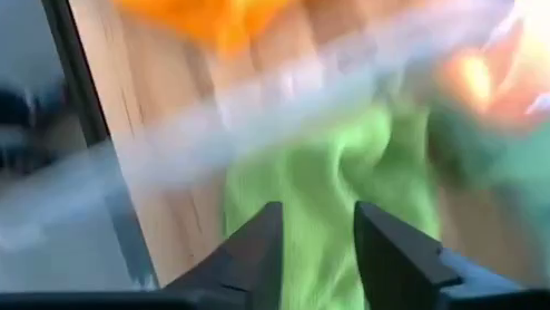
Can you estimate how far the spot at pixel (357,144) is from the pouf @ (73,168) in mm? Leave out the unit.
no pouf in view
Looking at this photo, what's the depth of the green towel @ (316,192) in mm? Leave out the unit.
265
